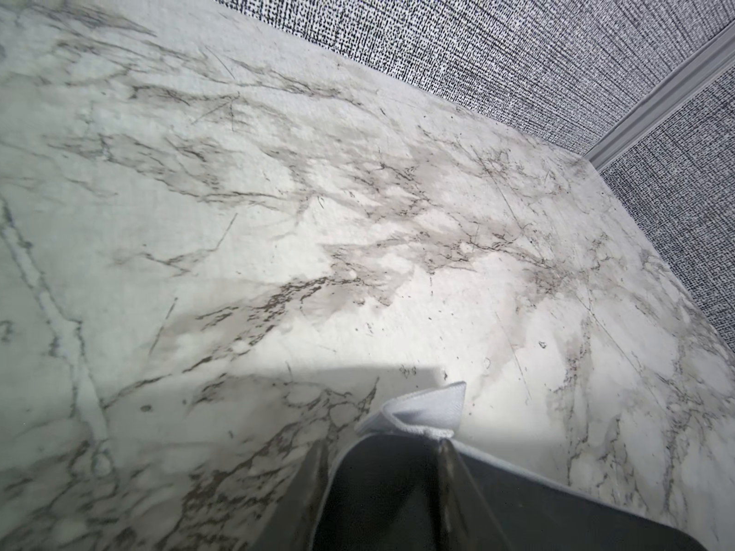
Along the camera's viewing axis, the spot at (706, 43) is 49.5 centimetres out.
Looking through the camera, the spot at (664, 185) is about 55.4 centimetres away.
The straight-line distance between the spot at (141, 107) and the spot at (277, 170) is 6.5 centimetres.
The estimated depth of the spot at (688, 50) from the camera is 49.2 centimetres.
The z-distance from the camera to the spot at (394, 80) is 31.4 centimetres.
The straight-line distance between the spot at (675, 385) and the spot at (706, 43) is 57.3 centimetres.
